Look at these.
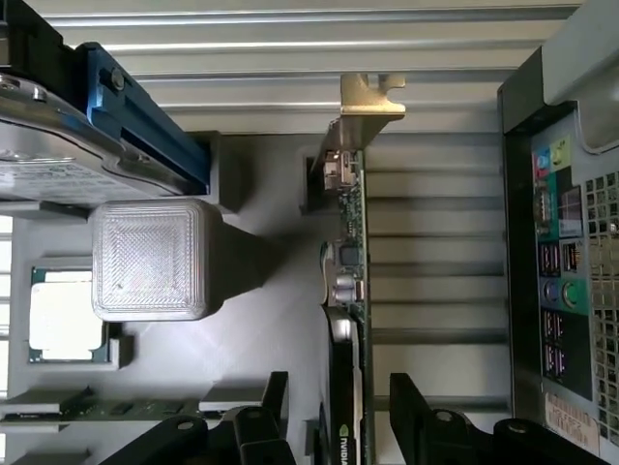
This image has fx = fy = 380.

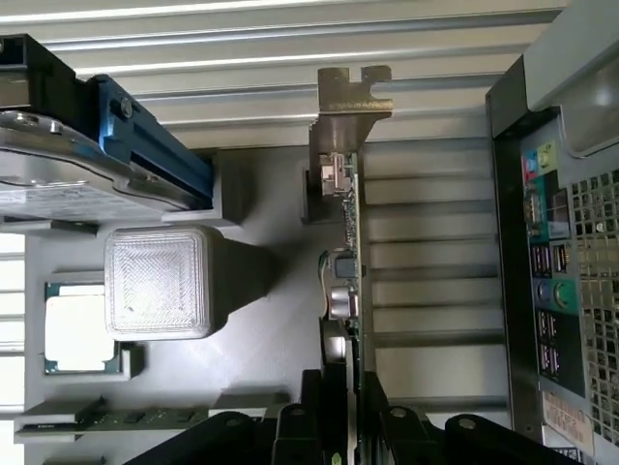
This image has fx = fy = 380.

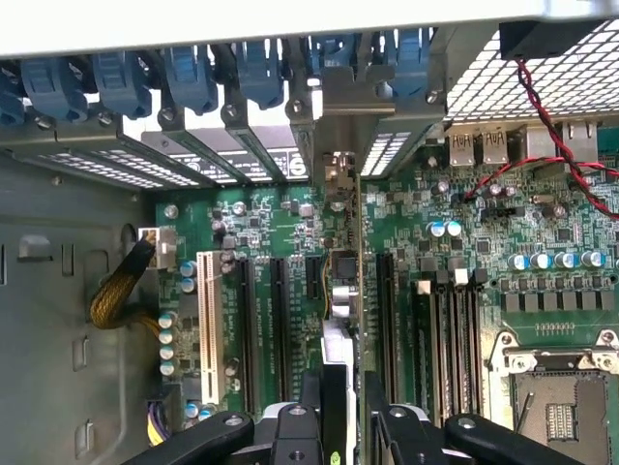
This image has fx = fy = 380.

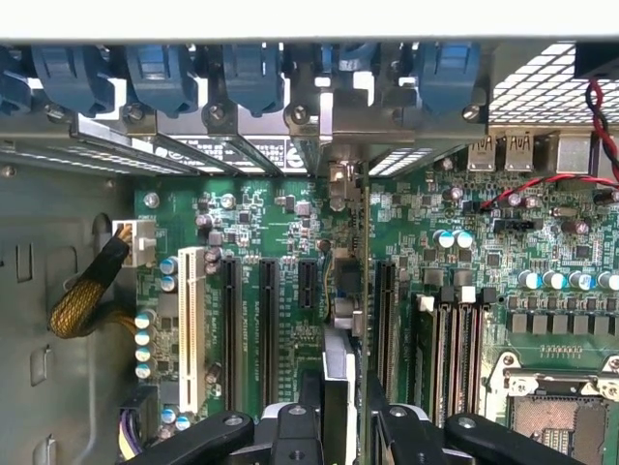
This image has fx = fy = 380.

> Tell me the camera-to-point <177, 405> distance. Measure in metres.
About 0.207 m
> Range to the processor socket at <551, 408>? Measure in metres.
About 0.202 m
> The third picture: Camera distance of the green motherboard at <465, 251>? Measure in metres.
About 0.220 m
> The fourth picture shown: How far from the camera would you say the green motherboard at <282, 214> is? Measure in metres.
About 0.204 m
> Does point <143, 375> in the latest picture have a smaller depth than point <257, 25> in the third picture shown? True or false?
False
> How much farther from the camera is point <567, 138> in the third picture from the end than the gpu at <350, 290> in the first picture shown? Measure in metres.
0.027 m
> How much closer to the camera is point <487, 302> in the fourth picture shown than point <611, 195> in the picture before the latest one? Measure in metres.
0.032 m
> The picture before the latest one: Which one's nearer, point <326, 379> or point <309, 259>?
Point <326, 379>
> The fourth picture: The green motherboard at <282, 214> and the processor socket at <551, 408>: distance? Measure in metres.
About 0.178 m
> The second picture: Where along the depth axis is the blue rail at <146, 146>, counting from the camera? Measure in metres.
About 0.137 m
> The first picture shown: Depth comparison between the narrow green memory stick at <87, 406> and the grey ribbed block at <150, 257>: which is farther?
The narrow green memory stick
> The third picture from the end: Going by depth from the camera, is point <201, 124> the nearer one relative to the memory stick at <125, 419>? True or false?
False
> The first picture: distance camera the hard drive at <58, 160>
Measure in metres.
About 0.130 m
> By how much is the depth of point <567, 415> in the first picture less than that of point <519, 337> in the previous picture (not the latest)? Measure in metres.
0.035 m
